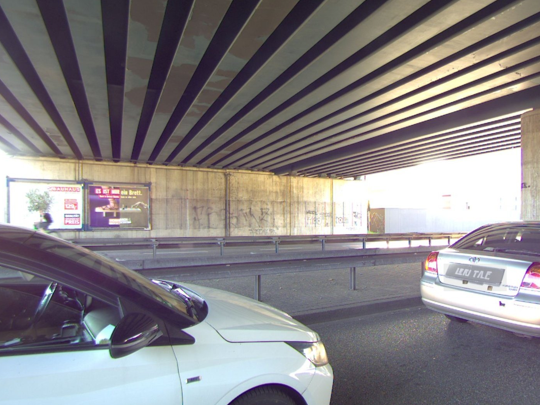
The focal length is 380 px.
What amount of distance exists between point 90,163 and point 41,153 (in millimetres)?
2642

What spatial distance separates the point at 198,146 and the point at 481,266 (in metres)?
20.7

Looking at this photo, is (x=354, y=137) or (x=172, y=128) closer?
(x=172, y=128)

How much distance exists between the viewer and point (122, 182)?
2409 cm

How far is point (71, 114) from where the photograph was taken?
14513 millimetres

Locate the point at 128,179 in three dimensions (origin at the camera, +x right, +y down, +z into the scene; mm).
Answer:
(-8927, -1389, 24170)

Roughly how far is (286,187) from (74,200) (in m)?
15.0

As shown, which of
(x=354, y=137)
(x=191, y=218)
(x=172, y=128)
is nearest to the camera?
(x=172, y=128)

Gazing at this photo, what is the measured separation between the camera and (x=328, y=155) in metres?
25.9

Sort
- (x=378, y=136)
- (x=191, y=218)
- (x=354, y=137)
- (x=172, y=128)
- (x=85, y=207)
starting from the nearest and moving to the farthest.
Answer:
(x=172, y=128) → (x=354, y=137) → (x=378, y=136) → (x=85, y=207) → (x=191, y=218)

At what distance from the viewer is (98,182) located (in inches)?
918

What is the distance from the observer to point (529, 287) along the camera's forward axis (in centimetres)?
391

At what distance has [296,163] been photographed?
3055 centimetres

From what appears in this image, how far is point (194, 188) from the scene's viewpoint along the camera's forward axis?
26472 mm

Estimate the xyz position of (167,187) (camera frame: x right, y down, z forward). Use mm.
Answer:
(-6853, -983, 25486)

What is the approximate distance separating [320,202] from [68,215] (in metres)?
18.8

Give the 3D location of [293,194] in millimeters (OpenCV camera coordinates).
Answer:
(1845, -634, 30587)

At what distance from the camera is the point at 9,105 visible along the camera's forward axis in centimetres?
1327

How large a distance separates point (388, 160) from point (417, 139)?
8.10 metres

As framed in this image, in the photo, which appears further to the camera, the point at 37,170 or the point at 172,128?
the point at 37,170

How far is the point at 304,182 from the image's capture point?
3124 centimetres

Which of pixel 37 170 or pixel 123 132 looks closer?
pixel 123 132

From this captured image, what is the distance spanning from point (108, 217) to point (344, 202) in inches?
755
